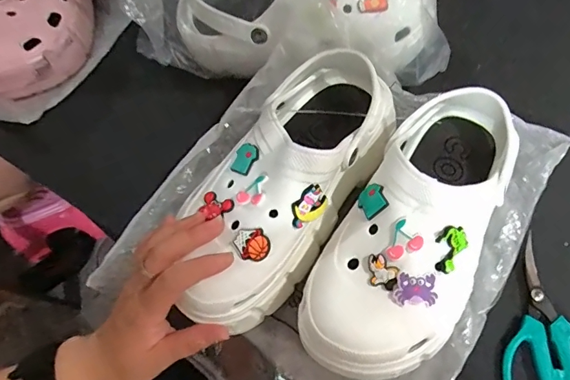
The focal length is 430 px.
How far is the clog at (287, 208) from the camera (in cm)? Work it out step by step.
Edges: (374, 66), (182, 313)
Actual span ~ 24.6 cm
Span in pixels = sqrt((374 - 182)**2 + (313 - 66)**2) = 313 px
Depth = focal length * actual span / span in pixels = 430 * 24.6 / 313 = 33.8 cm
